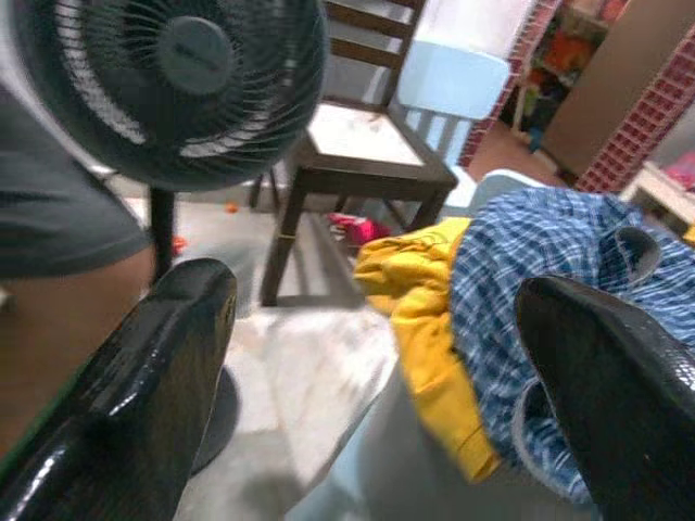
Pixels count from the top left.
<question>From where the camera is, is the spot at pixel (392,243) the more distant one compared to the spot at pixel (62,300)?
(A) Yes
(B) No</question>
<answer>(A)</answer>
<question>i need the depth for the spot at pixel (387,138)
(A) 573 mm
(B) 2112 mm
(C) 1100 mm</question>
<answer>(C)</answer>
<question>What's the depth of the spot at pixel (304,90) in this frame?
(A) 445 mm
(B) 246 mm
(C) 805 mm</question>
<answer>(A)</answer>
<question>Between the spot at pixel (487,402) and the spot at pixel (353,470), how much farther out is the latter?
(A) 259 mm
(B) 31 mm
(C) 128 mm
(D) 63 mm</question>
<answer>(A)</answer>
<question>How far off is the spot at pixel (458,306) from whoever took this picture?
(A) 361 mm
(B) 1403 mm
(C) 183 mm
(D) 712 mm</question>
<answer>(A)</answer>
<question>What is the distance between the spot at pixel (353,470) and the spot at pixel (304,90), measured point to point?
(A) 1011 mm
(B) 465 mm</question>
<answer>(B)</answer>
